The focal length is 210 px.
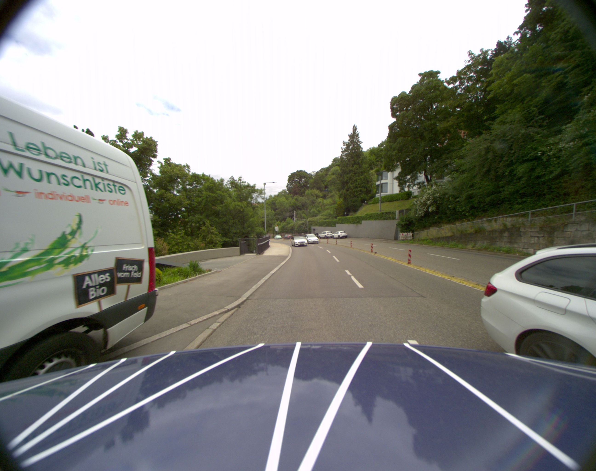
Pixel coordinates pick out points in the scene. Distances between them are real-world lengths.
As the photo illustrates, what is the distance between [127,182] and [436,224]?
26.1 m

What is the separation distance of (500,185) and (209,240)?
21326 millimetres

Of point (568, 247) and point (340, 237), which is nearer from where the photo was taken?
point (568, 247)

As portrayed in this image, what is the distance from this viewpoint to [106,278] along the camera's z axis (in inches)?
85.2

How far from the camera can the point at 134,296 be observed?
251 cm

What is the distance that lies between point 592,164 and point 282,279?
46.0 feet

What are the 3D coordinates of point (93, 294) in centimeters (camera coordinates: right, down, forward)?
(-199, 55, 202)

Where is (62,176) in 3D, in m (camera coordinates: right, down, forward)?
(-2.14, -0.55, 1.89)

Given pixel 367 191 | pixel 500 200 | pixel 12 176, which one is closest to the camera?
pixel 12 176

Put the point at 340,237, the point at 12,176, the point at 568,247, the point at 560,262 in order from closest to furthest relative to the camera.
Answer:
the point at 12,176 < the point at 560,262 < the point at 568,247 < the point at 340,237

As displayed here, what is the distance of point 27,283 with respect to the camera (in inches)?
62.2

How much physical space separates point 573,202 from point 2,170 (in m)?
18.1

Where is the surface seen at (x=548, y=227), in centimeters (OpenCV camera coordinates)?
(1214, -52, 1019)

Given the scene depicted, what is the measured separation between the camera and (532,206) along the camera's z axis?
12.5m

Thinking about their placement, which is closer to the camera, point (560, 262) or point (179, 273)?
point (560, 262)

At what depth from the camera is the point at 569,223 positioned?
34.3 feet

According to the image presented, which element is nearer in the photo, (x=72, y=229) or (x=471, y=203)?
(x=72, y=229)

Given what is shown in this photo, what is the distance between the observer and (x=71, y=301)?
6.04ft

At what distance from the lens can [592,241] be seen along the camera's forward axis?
840 cm

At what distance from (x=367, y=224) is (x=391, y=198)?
11.0 metres

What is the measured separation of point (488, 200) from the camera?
15191mm

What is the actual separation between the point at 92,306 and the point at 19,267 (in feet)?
2.15

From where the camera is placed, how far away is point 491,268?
2590mm
